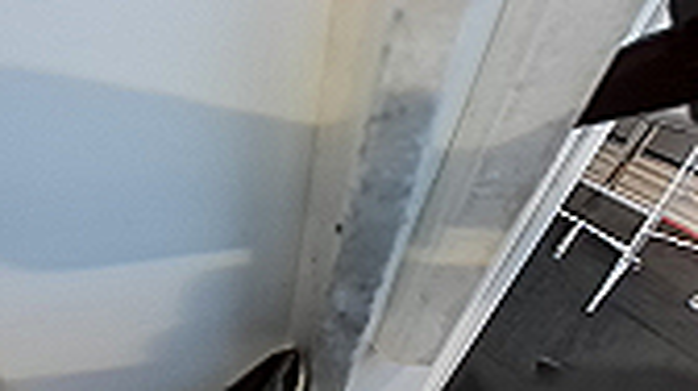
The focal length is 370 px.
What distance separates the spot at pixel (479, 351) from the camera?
It's 50.2 inches away.

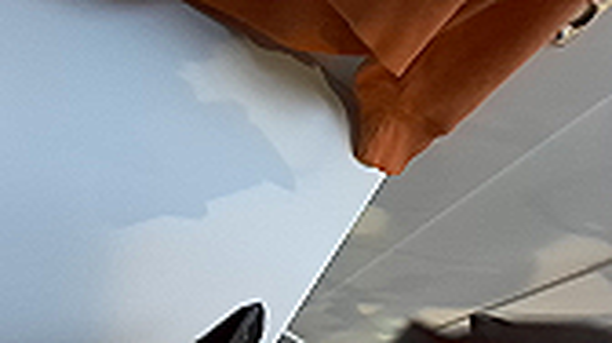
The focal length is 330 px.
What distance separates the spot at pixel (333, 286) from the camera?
It's 24.5 inches away.

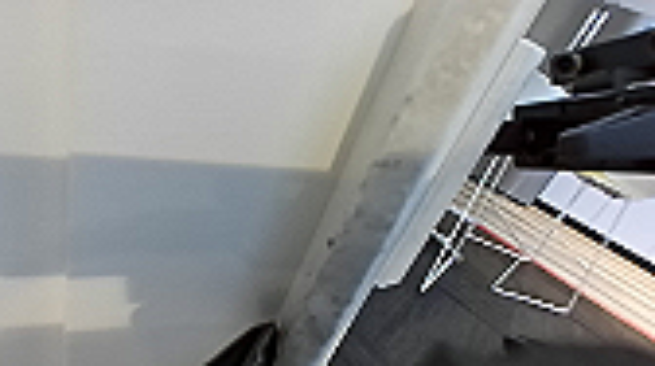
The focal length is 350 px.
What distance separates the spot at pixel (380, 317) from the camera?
It's 57.0 inches away.

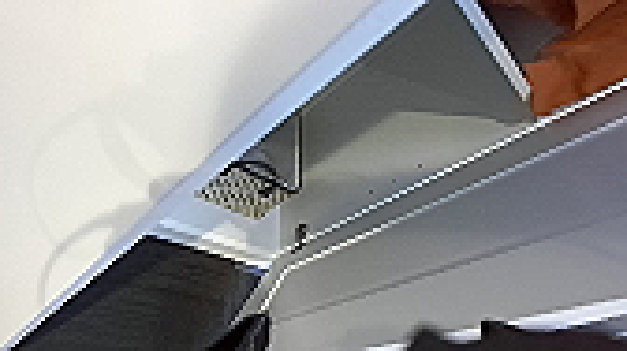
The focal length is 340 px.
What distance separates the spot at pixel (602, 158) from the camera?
It's 16.7 inches away.

